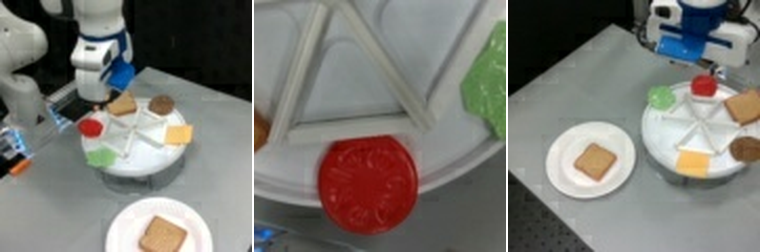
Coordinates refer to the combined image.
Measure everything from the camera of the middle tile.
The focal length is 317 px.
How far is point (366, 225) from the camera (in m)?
0.209
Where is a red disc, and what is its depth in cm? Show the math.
Pixel: (366, 183)
Edge pixels: (368, 137), (368, 234)
Size in the image = 234 − 137 = 97 px
Real size ≈ 6.5 cm
Depth = focal length × real size / size in the image = 317 × 6.5 / 97 = 21.2 cm
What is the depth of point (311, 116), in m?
0.195
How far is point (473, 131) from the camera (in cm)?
20.2
